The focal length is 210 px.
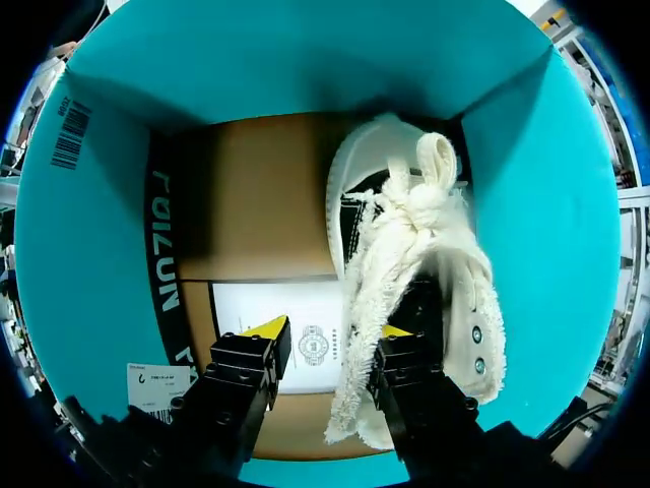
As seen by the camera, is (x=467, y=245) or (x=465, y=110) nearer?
(x=467, y=245)

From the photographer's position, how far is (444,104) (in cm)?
13.0

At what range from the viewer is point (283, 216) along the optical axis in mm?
161

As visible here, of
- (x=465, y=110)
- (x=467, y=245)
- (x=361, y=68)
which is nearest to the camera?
(x=467, y=245)

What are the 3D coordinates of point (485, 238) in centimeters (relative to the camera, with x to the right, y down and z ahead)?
(12.0, -0.2, 12.9)

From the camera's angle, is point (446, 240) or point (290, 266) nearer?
point (446, 240)

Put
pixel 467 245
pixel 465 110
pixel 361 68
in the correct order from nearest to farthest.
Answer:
pixel 467 245 → pixel 361 68 → pixel 465 110

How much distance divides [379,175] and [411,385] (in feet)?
0.32

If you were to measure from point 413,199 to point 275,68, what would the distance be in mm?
112

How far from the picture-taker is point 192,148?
15.5 cm

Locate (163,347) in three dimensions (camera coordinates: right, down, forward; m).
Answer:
(-0.127, 0.082, 0.115)

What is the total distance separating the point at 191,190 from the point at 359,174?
0.464 feet

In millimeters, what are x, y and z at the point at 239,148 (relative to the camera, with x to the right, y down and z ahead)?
(-73, -77, 157)

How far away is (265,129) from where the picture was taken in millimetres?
157

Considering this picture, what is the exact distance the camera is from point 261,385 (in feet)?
0.21

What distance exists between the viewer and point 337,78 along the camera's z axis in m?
0.11

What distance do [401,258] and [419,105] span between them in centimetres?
14.2

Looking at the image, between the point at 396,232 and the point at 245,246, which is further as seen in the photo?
the point at 245,246

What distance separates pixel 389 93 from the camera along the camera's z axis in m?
0.13

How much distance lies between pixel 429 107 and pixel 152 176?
0.23 m

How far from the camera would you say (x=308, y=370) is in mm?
165

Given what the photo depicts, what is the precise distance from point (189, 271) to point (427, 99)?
9.58 inches

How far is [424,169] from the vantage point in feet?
0.29
